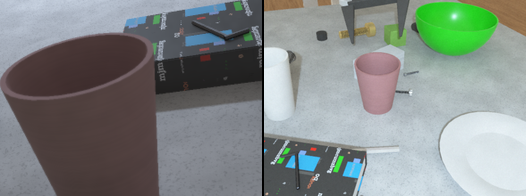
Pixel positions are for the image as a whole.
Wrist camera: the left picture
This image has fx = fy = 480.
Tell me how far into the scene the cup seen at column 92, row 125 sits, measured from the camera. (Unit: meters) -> The depth is 0.213 m.
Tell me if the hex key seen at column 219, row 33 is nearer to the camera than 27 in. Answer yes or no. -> Yes
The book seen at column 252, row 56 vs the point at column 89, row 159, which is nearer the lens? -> That's the point at column 89, row 159.
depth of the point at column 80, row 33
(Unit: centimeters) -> 57.4 cm.
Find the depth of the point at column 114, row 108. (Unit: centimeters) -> Maybe 21.2 cm.
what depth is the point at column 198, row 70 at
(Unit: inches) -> The point at column 198, row 70 sits about 15.0 in away.
